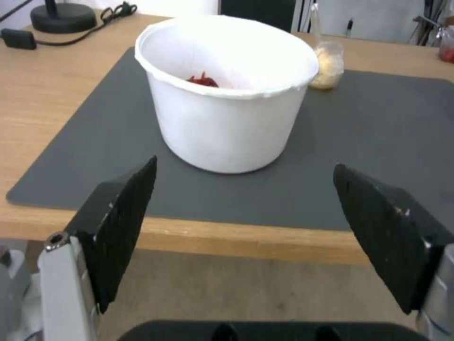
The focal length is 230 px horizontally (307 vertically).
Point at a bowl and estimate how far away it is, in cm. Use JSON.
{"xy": [227, 104], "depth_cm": 21.9}
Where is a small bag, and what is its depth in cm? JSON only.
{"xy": [327, 66], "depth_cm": 44.0}
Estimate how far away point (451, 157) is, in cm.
34.1
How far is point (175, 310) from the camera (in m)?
0.971
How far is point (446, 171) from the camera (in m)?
0.320
